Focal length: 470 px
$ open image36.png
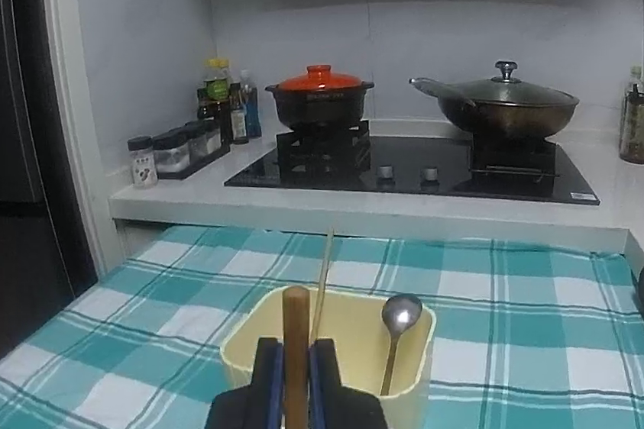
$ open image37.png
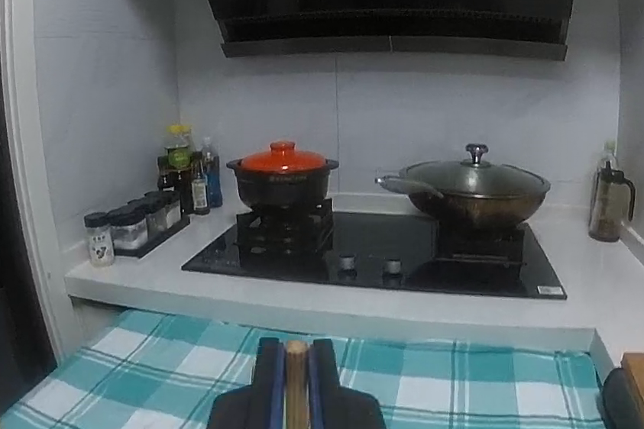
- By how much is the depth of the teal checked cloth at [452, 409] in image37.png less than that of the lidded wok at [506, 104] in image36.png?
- 8.0 inches
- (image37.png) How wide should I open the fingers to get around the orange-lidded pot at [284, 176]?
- 8.1 inches
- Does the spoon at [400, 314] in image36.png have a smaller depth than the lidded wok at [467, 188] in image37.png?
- yes
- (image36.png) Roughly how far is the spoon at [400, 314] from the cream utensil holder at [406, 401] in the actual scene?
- 3.8 inches
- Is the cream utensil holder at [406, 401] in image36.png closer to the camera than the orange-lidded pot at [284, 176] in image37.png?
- yes
